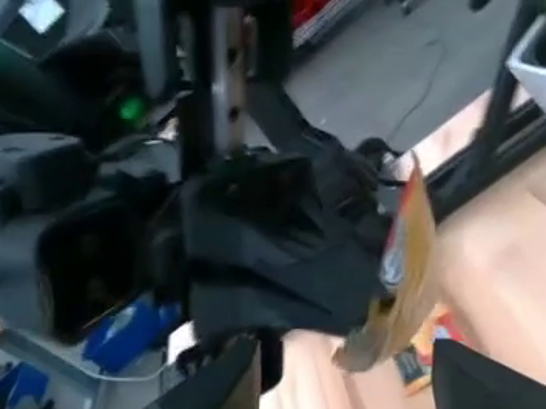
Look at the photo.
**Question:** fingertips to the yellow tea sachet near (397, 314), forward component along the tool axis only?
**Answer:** 4.8 cm or so.

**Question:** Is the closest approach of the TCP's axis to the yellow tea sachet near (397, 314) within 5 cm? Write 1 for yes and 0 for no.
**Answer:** 1

